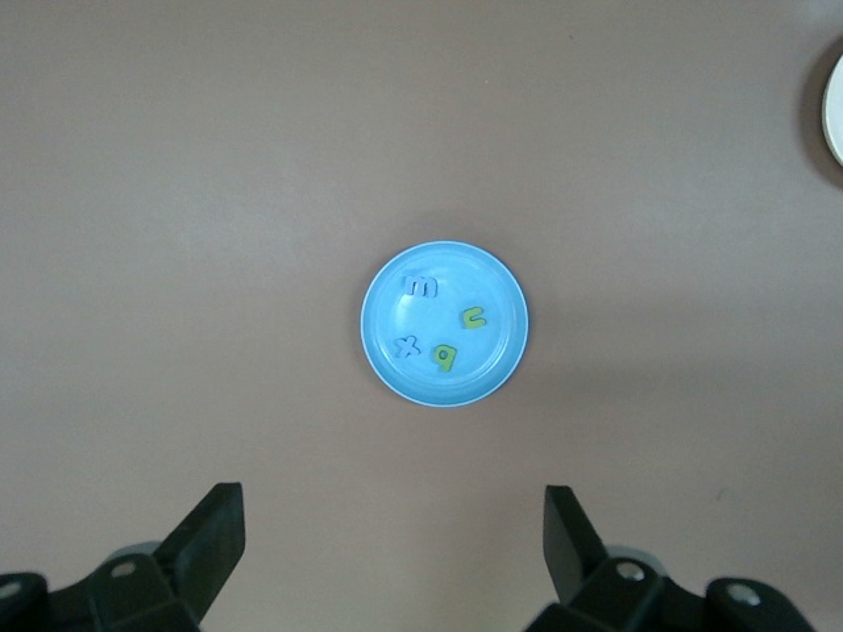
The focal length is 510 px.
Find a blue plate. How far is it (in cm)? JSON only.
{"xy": [443, 319], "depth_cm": 62.9}
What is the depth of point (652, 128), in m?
0.607
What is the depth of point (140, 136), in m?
0.607
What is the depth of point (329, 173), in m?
0.612
